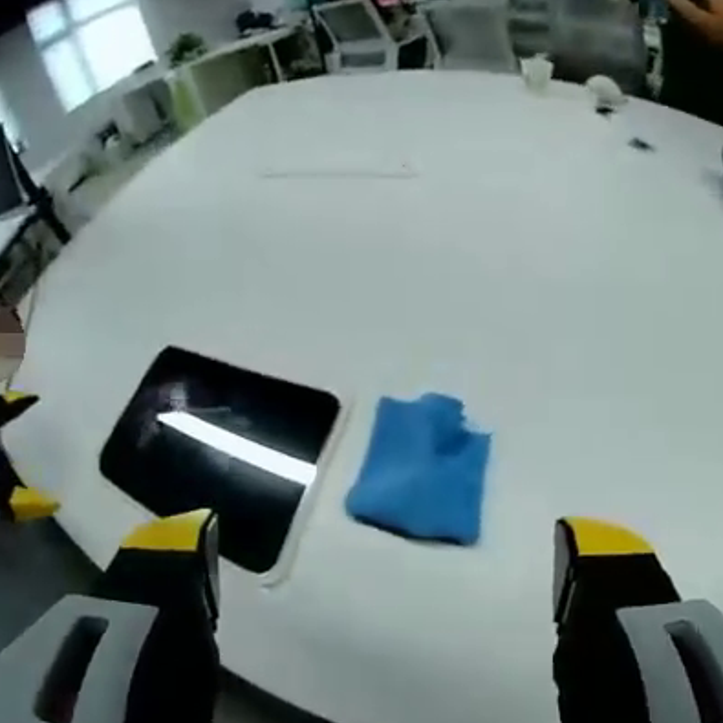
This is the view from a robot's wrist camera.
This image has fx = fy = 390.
Can the hand, opened 2.6 inches, get around the blue cloth at (x=423, y=471)?
no

How far apart are the white table at (x=529, y=251) and the blue cloth at (x=423, y=471) in real space, point to point? In inches, please.
10.4 inches or so.

Say which is more distant from the camera: the white table at (x=529, y=251) or the blue cloth at (x=423, y=471).
It's the white table.

